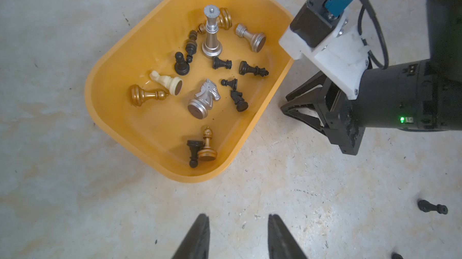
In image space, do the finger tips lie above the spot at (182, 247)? yes
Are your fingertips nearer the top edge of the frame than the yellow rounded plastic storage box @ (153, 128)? no
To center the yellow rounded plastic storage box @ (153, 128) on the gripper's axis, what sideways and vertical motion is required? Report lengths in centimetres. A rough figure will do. left 10 centimetres / down 2 centimetres
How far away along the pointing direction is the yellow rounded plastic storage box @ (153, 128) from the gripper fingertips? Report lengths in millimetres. 133 millimetres
